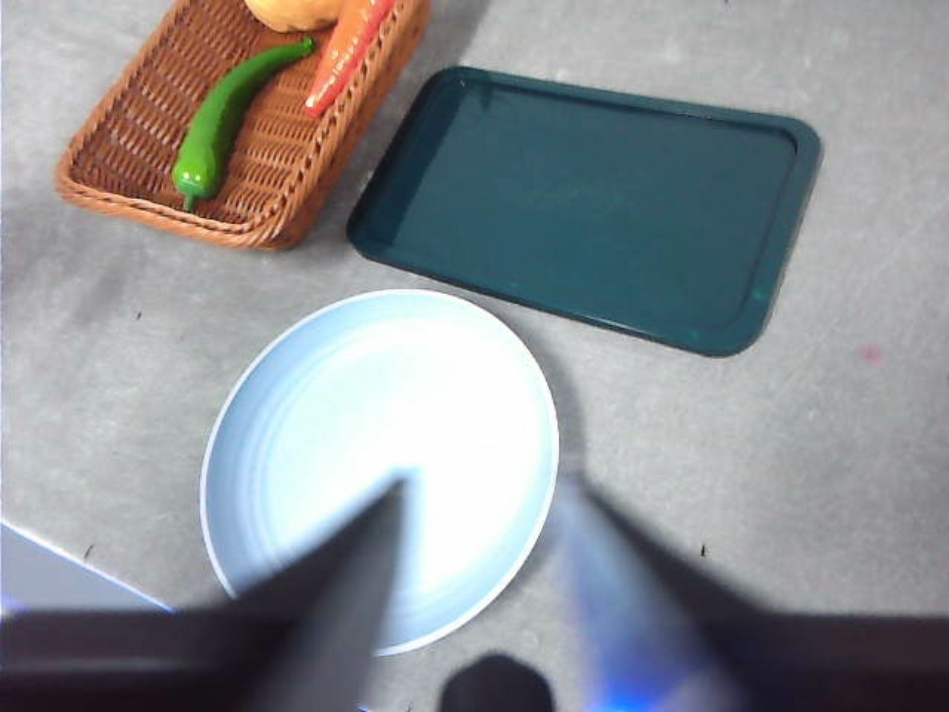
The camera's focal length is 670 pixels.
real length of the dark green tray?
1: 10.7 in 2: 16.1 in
1
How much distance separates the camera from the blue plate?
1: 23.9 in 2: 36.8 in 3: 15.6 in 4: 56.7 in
3
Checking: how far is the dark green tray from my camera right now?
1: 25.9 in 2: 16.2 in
2
